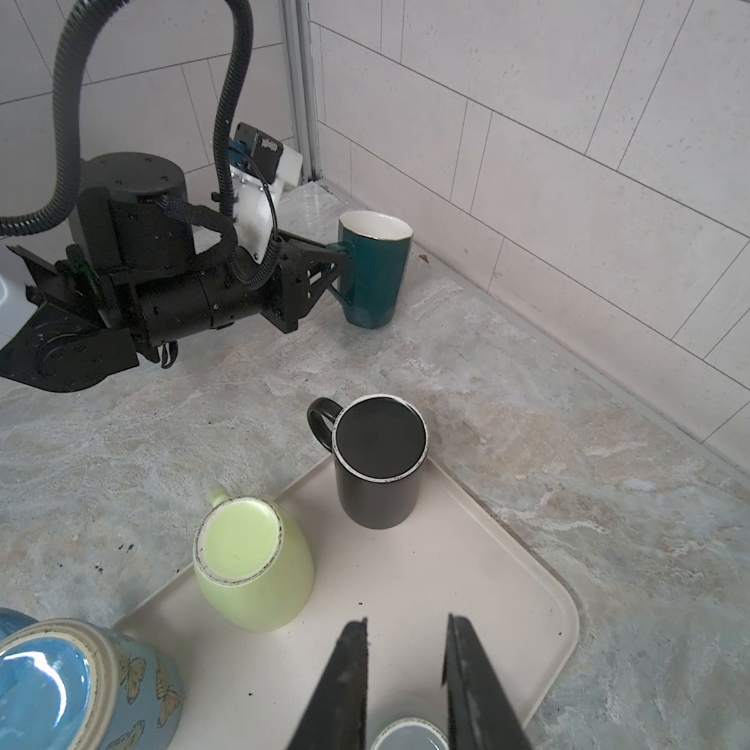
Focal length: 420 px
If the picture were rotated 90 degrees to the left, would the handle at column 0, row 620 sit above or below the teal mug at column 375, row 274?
below
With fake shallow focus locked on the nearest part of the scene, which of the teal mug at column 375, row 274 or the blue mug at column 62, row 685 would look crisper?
the blue mug
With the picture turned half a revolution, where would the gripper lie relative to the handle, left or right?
left
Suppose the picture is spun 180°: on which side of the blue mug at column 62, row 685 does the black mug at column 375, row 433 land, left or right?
left
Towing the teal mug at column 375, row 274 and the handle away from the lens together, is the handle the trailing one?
yes
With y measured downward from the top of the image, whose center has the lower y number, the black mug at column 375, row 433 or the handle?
the black mug
